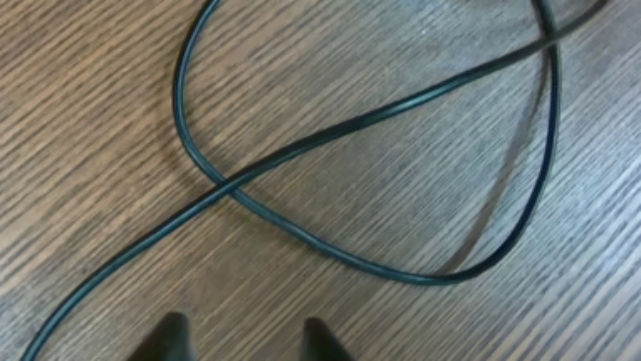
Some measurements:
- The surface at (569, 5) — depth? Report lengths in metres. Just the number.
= 0.222
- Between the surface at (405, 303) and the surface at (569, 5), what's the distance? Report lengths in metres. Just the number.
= 0.132
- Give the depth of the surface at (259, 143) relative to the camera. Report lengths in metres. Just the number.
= 0.177
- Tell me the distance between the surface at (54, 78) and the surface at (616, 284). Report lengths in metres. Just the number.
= 0.218
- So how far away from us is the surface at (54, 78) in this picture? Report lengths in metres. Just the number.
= 0.155
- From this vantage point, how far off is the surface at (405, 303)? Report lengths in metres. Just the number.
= 0.195
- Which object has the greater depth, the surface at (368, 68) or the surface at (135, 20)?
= surface at (368, 68)
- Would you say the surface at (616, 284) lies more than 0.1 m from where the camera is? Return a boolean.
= True
